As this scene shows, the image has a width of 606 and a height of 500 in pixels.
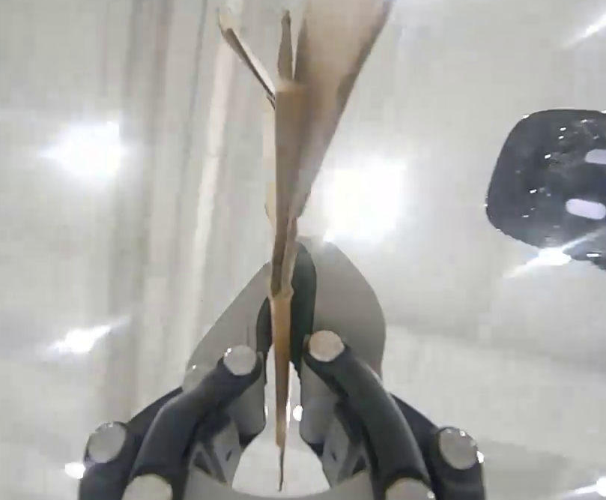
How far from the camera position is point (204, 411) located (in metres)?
0.071

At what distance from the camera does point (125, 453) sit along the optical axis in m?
0.064

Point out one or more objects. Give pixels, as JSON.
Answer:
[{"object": "cardboard", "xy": [301, 129]}]

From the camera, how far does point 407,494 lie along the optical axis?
5.7cm

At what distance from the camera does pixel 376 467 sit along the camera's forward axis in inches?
2.47

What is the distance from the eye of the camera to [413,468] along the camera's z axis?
0.061 metres

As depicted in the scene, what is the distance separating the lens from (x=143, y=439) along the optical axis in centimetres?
6.7

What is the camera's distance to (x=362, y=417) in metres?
0.071

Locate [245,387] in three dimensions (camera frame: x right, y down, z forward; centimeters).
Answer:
(-1.2, 3.0, 7.8)

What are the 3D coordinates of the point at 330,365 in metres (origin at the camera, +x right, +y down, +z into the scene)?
(0.007, 0.026, 0.082)

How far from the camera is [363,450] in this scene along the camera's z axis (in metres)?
0.068
